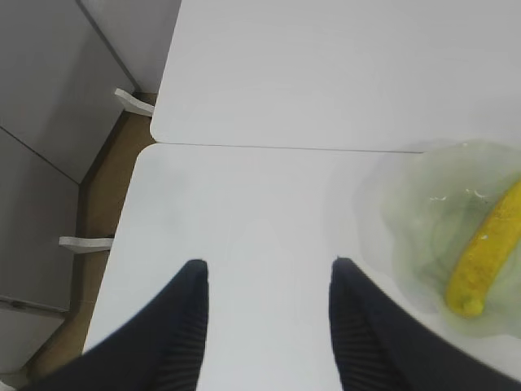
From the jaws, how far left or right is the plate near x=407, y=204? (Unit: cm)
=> right: 17.0 cm
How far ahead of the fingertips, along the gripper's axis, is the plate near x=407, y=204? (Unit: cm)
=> 33.9 cm
